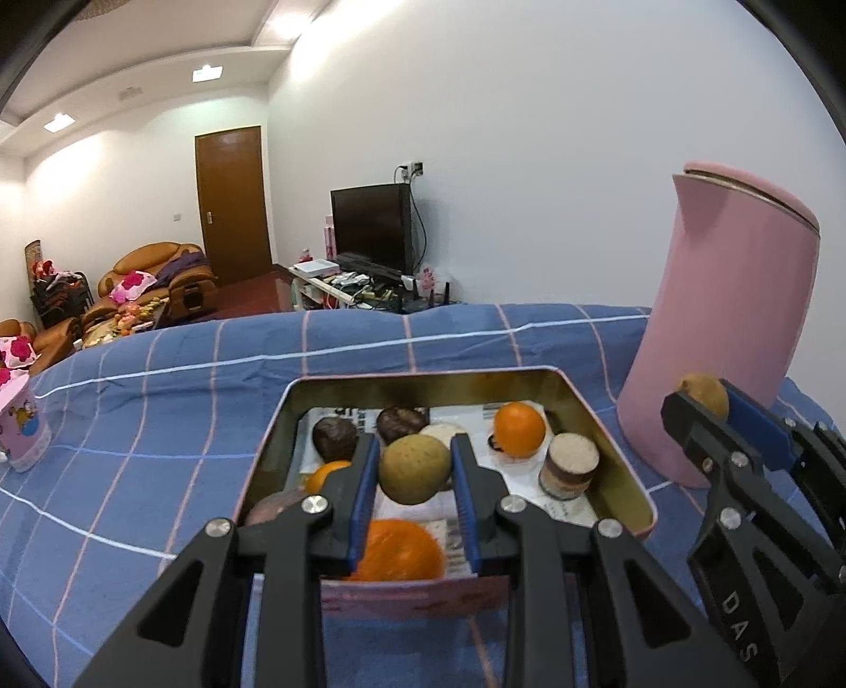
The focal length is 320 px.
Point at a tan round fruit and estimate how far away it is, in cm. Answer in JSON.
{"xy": [415, 467], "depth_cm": 10.0}
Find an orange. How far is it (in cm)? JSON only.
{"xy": [518, 426], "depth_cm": 20.0}
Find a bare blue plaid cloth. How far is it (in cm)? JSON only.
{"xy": [159, 421], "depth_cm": 22.8}
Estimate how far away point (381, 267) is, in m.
1.630
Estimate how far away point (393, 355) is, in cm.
26.2
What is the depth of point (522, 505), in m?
0.075
